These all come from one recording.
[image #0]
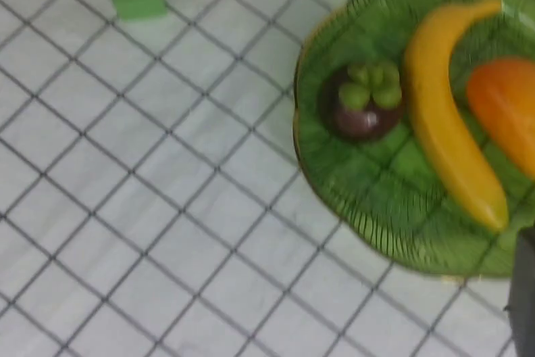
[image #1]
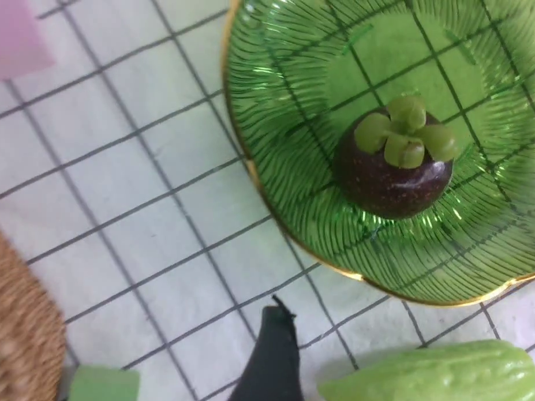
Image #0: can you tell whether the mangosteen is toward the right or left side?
right
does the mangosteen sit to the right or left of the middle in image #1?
right
